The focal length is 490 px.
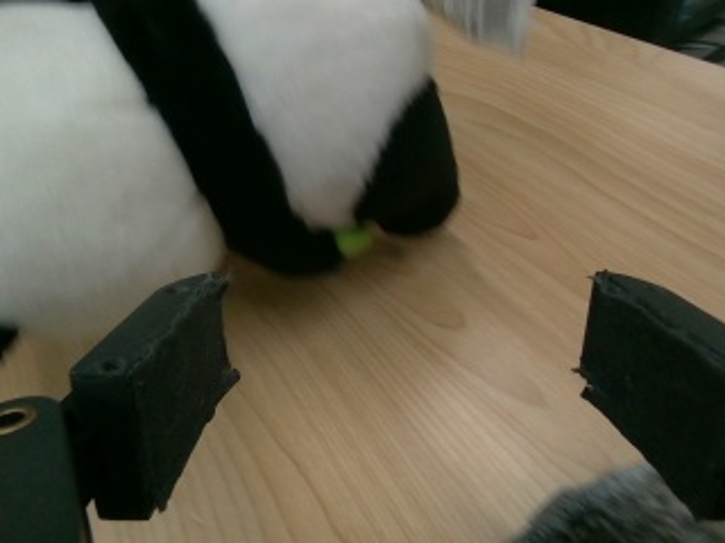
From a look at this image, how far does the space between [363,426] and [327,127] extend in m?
0.124

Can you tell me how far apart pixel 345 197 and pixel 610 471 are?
0.473 feet

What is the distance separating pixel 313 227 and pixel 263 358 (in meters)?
0.076

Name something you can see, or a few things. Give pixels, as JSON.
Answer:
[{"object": "panda", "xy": [55, 170]}]

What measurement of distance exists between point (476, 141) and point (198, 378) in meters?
0.275

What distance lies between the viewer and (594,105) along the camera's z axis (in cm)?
31.4

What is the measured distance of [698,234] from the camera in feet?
0.773

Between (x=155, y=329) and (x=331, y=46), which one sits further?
(x=331, y=46)

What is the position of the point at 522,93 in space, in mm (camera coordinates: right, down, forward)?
(110, -123, 338)

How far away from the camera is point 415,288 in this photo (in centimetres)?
25.1

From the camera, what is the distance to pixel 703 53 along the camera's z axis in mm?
1354

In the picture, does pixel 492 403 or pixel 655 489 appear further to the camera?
pixel 492 403

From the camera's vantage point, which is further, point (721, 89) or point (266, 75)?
point (721, 89)

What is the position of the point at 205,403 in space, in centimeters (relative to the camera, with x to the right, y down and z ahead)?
(-2.7, 2.3, 8.5)

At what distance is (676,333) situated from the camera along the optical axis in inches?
2.84

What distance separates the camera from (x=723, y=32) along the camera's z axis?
54.82 inches

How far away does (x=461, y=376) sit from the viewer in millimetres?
215

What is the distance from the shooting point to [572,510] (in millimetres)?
169
